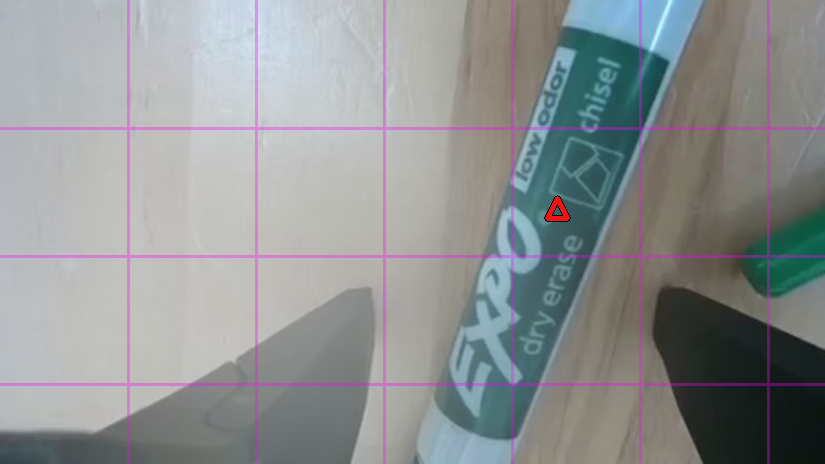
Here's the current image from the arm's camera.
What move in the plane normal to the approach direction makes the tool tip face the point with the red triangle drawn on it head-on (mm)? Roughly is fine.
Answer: 2 mm right, 27 mm up
